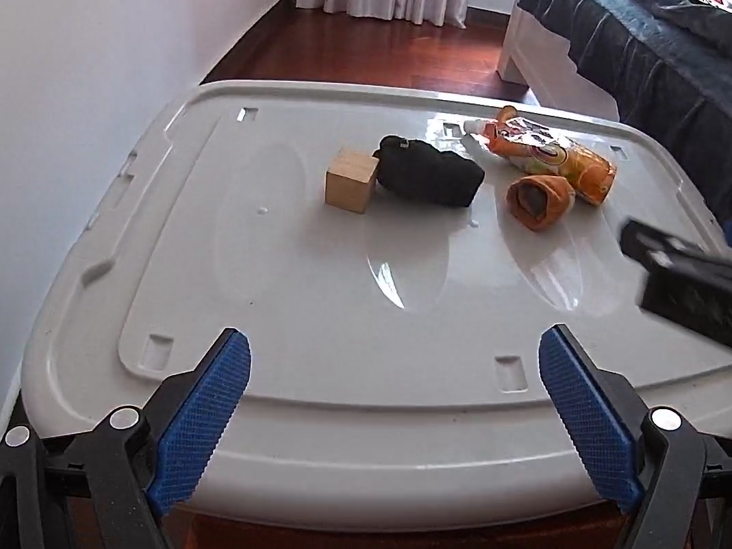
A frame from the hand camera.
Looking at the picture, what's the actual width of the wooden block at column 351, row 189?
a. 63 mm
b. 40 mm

b. 40 mm

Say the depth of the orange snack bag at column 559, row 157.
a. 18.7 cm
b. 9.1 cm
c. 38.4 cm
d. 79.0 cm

c. 38.4 cm

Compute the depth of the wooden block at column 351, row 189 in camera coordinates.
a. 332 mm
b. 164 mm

a. 332 mm

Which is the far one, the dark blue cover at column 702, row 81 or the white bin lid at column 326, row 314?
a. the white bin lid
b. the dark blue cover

b. the dark blue cover

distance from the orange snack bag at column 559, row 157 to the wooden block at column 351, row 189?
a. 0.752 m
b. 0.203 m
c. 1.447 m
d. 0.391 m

b. 0.203 m

